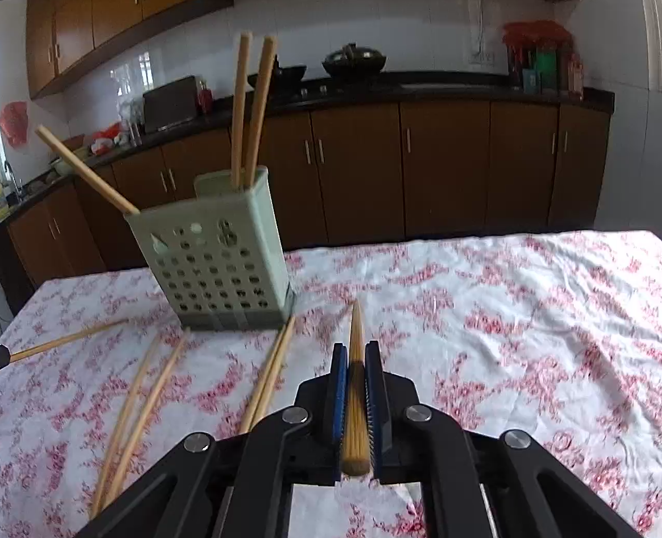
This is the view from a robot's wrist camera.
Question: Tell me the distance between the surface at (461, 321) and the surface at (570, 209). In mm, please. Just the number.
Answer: 1596

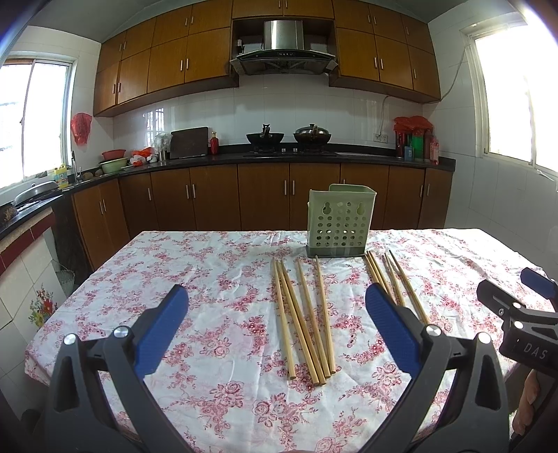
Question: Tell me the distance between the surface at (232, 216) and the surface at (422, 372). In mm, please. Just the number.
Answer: 1610

